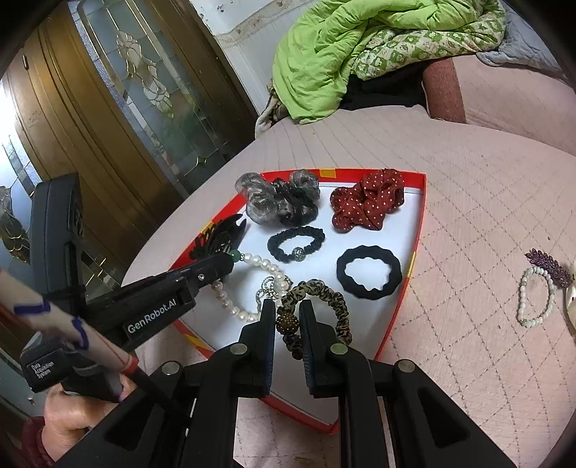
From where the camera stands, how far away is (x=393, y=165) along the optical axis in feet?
0.955

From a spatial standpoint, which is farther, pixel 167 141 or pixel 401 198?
pixel 167 141

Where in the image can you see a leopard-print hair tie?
[324, 299]

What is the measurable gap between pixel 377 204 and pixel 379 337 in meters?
0.118

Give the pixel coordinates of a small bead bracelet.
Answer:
(535, 301)

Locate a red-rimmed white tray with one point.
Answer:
(419,202)

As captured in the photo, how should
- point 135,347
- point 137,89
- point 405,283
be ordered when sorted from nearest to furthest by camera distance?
point 135,347 < point 405,283 < point 137,89

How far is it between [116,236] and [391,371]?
3.145ft

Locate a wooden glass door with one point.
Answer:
(108,101)

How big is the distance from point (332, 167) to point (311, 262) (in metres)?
0.211

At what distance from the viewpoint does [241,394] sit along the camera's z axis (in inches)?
2.57

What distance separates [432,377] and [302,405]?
0.311 feet

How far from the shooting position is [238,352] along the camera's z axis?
0.075 meters

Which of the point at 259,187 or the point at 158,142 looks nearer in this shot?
the point at 259,187

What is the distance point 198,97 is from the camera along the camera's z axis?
31.37 inches

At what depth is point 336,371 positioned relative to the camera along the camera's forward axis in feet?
0.228

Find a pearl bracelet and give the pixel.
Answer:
[248,288]

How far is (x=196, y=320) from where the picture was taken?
0.738ft

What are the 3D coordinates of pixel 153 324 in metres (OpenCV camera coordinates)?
(-0.065, 0.038, 0.092)

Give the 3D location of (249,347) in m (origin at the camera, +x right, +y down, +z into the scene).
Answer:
(-0.013, 0.038, 0.078)

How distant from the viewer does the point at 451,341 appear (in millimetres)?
117

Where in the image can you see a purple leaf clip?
(547,266)

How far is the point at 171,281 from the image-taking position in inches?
4.50
